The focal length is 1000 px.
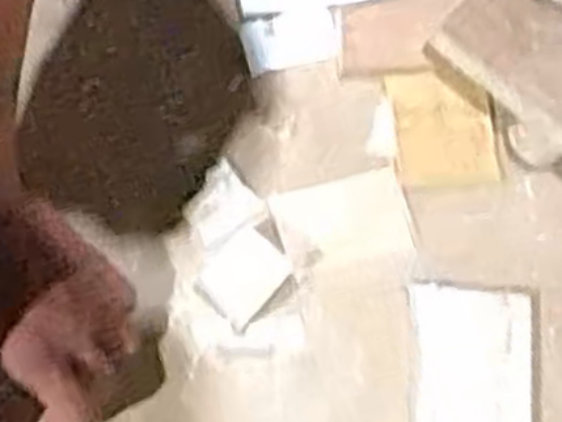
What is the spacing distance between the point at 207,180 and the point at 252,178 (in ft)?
0.086

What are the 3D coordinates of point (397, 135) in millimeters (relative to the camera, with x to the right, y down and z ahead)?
(68, -45, 600)

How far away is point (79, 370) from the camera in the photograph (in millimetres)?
503

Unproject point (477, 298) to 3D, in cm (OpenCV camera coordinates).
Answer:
(11.0, 4.9, 57.9)

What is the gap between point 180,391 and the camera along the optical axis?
1.831 ft

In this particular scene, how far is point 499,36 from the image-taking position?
23.14 inches

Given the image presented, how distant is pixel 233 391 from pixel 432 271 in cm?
13.2

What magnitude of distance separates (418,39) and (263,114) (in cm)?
10.4

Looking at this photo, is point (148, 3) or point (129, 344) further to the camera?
point (148, 3)

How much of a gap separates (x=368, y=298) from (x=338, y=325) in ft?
0.078

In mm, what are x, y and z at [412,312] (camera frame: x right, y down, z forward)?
(73, 57, 578)

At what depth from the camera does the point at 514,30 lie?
59.4 centimetres

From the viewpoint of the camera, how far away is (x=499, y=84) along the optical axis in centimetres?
57.7

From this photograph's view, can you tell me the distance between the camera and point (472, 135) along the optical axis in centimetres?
60.3

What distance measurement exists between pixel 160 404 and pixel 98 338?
61 mm

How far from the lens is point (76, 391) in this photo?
19.56 inches

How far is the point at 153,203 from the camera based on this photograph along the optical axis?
1.927 ft

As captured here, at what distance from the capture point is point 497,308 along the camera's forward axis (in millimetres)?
580

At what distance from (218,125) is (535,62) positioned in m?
0.186
